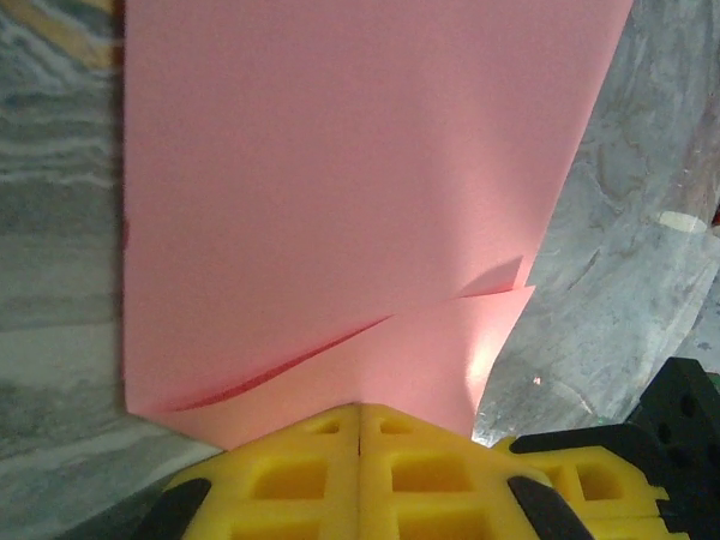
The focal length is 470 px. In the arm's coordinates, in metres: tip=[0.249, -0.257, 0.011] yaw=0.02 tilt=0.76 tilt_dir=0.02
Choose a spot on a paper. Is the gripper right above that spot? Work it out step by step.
Paper: pixel (343, 180)
Going straight down, the gripper lands at: (349, 424)
Offset right in the picture ≈ -0.001 m
Offset up in the picture ≈ 0.051 m
Picture right, in the arm's axes = (cos(yaw), sin(yaw)) = (cos(0.02), sin(0.02)) = (1.000, 0.020)
Picture up, in the arm's axes = (-sin(yaw), cos(yaw)) = (-0.020, 1.000)
Move = offset right × picture right + offset up × picture up = -0.001 × (1.000, 0.020) + 0.051 × (-0.020, 1.000) = (-0.002, 0.051) m
New position = tip + move = (0.249, -0.257) + (-0.002, 0.051) = (0.247, -0.206) m
Distance to move = √((-0.002)² + 0.051²) = 0.051 m
Lined up (within 0.02 m)? 0.051 ≥ 0.02, so no
